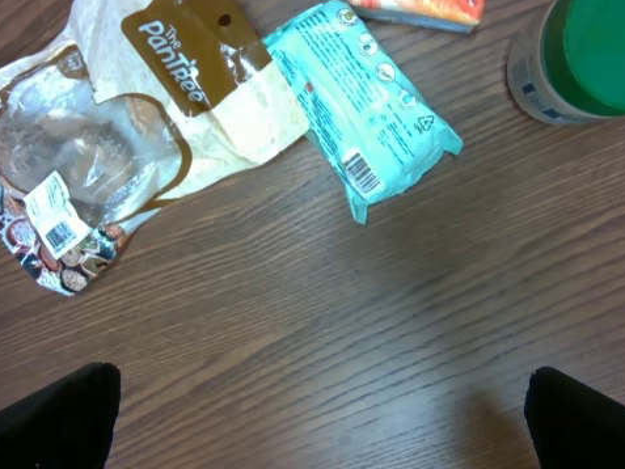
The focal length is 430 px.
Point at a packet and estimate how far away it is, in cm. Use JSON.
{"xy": [383, 136], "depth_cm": 24.9}
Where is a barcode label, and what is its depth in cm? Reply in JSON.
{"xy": [359, 172], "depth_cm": 25.7}
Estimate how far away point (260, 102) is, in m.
0.251
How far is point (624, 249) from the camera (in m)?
0.264
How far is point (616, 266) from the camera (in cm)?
26.7
